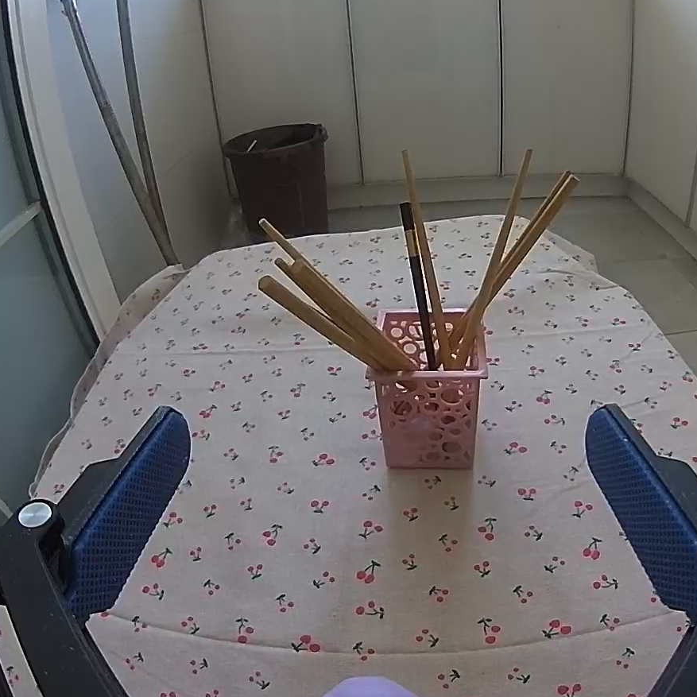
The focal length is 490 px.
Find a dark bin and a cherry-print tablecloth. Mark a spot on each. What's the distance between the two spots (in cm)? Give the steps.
Dark bin: at (280, 175), depth ≈ 110.3 cm
Cherry-print tablecloth: at (311, 520), depth ≈ 32.3 cm
Difference across the image ≈ 45.8 cm
Depth difference = 110.3 - 32.3 = 78.0 cm
Straight-line distance = √(difference across the image² + depth difference²) = √(45.8² + 78.0²) = 90.5 cm
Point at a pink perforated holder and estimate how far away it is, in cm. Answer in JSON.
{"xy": [428, 397], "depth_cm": 32.0}
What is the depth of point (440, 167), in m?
1.40
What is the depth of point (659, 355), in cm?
44.5
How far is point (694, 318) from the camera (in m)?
0.90
